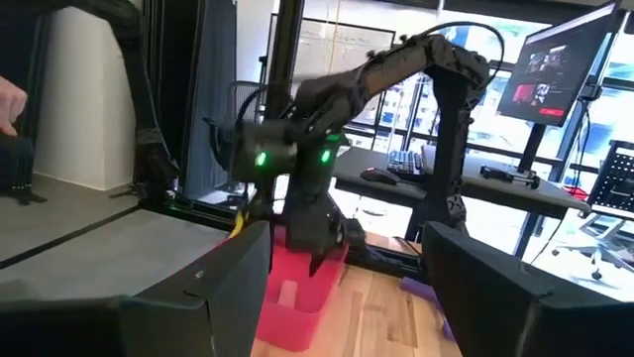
Camera-to-surface at (x=59, y=213) range?
Around 2.26 metres
What's the distance from my viewpoint to the surface at (x=168, y=83)?
Around 2.49 metres
Which one is more in the foreground, the surface at (x=22, y=237) or the surface at (x=250, y=75)?
The surface at (x=22, y=237)
Which is nearer to the camera, would you say: the surface at (x=250, y=25) or the surface at (x=123, y=195)?
The surface at (x=123, y=195)
What distance separates the surface at (x=59, y=213) from the surface at (x=22, y=237)?
Around 0.37 metres
Please give distance of the surface at (x=348, y=158) from the surface at (x=250, y=75).
Around 2.36 metres
Report the depth value at the surface at (x=348, y=158).
Around 1.30 metres
Please give distance of the surface at (x=168, y=83) from the surface at (x=123, y=195).
Around 1.06 metres
